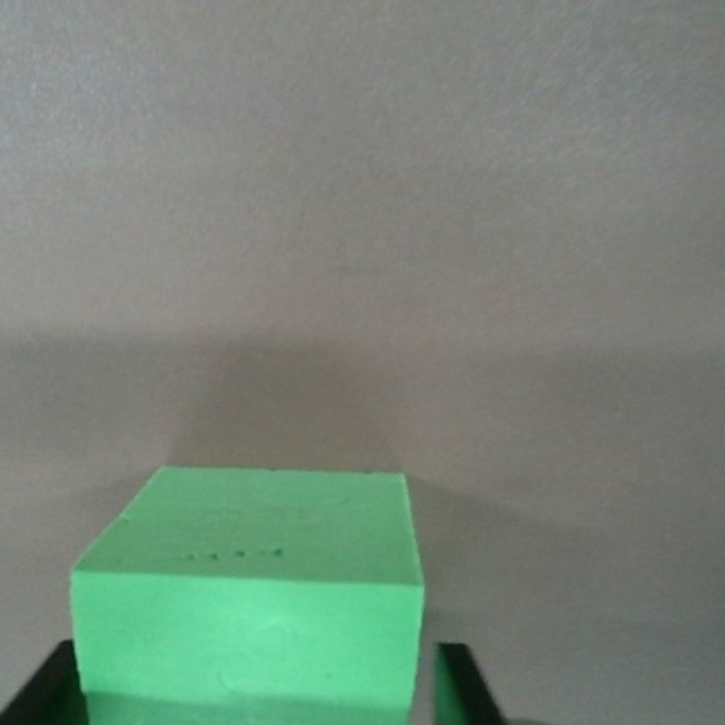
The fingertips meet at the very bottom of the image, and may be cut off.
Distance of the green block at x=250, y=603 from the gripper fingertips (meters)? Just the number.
0.059

